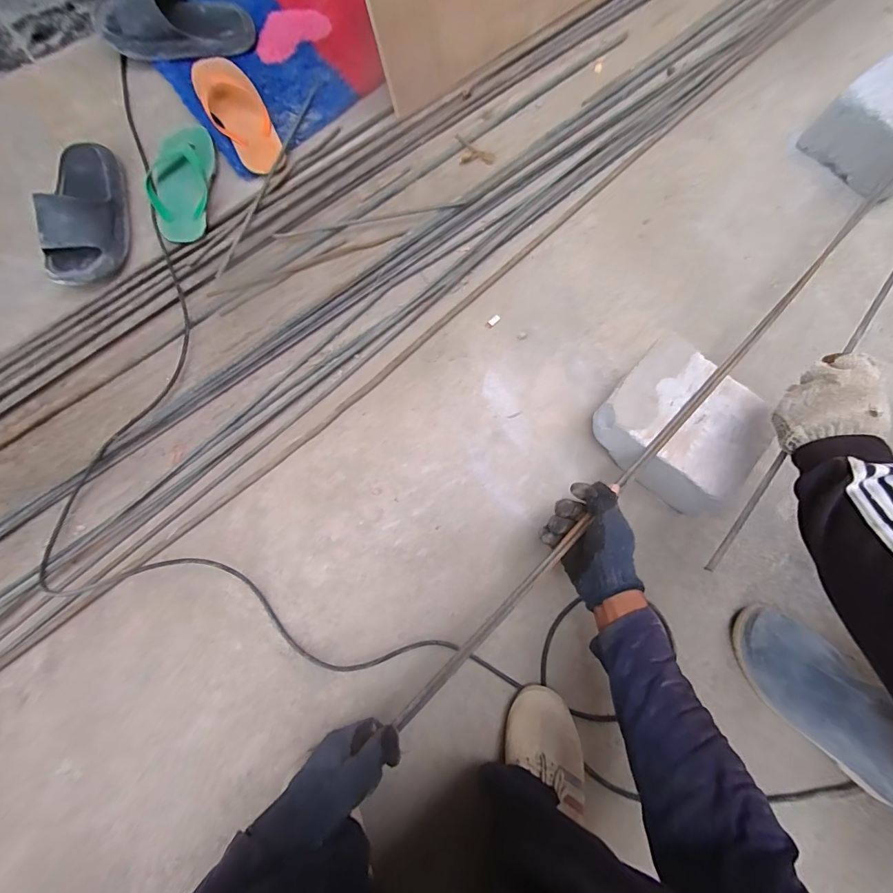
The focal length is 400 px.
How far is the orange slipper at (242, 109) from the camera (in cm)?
73.2
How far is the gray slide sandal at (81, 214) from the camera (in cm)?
66.6
